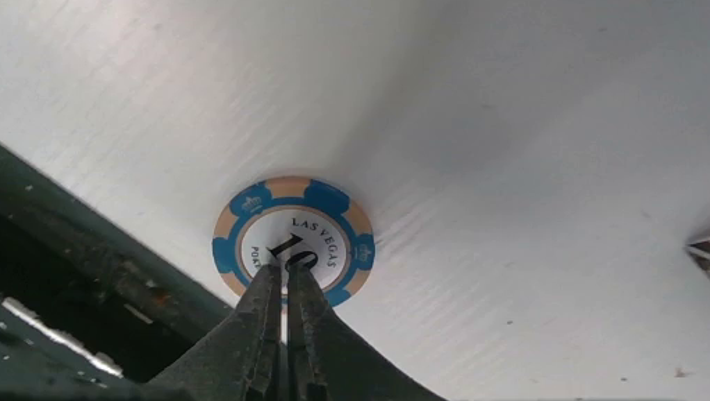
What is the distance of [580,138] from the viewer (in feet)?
0.448

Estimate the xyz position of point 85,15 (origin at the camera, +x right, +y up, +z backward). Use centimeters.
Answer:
(-5.6, 3.8, -11.8)

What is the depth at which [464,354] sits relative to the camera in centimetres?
17.1

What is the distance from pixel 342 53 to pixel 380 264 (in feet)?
0.181

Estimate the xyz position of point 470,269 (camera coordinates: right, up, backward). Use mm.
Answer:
(28, -18, -155)

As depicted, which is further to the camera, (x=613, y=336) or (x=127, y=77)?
(x=613, y=336)

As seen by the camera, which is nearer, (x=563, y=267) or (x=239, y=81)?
(x=239, y=81)

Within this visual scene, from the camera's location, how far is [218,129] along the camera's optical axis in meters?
0.133

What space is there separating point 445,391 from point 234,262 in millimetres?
75

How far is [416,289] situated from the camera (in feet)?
0.518

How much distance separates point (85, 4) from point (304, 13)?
0.147ft

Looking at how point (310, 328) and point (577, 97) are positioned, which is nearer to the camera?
point (310, 328)

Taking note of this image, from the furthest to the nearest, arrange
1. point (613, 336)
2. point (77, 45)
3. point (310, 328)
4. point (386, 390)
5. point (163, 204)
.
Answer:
1. point (613, 336)
2. point (163, 204)
3. point (77, 45)
4. point (310, 328)
5. point (386, 390)

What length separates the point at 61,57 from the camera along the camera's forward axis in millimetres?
122

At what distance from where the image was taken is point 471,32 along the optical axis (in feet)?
0.406

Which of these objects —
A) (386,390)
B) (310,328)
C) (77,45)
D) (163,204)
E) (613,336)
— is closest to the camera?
(386,390)

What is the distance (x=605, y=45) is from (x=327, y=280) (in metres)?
0.081

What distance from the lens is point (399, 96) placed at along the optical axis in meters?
0.130

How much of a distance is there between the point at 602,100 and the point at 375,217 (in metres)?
0.055

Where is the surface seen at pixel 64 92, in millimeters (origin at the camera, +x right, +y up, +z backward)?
(-64, 24, -127)

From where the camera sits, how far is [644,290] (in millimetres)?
159

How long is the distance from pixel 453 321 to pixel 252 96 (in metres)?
0.081

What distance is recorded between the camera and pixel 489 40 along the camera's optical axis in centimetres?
12.5
